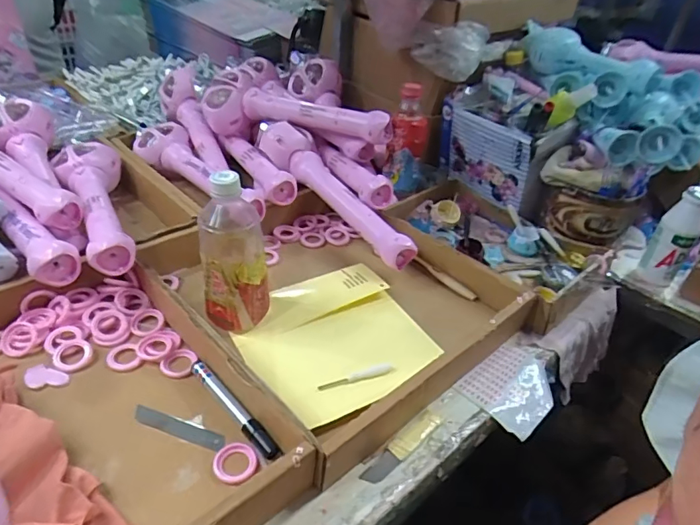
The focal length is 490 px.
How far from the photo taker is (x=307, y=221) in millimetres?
761

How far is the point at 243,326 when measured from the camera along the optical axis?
56.2 cm

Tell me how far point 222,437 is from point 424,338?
0.829 ft

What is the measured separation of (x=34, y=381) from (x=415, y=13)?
0.715 metres

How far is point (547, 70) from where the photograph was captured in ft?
2.667

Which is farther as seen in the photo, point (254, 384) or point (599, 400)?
point (599, 400)

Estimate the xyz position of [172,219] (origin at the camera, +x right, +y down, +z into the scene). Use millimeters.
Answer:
(-266, -65, 726)

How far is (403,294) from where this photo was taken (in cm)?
64.3

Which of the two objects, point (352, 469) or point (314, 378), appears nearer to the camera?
point (352, 469)

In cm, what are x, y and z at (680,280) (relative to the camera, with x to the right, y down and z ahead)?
(50.8, 2.7, 74.8)

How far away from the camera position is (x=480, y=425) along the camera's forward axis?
0.499 meters

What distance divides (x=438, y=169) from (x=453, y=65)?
184 mm

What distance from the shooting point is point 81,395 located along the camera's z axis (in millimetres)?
478

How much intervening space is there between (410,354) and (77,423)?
1.128 ft

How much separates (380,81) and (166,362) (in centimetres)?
60.5

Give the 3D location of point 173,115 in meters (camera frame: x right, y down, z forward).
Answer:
(-0.323, -0.270, 0.889)

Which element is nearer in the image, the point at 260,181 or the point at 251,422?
the point at 251,422

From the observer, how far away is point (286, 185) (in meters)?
0.705

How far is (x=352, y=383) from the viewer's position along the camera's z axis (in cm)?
51.6

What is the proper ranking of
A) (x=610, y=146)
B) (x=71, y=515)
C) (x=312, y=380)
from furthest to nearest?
(x=610, y=146), (x=312, y=380), (x=71, y=515)

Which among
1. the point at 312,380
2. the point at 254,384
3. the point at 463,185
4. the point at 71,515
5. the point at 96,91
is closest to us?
the point at 71,515

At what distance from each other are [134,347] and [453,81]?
24.03 inches

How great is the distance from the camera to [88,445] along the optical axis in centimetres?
43.7
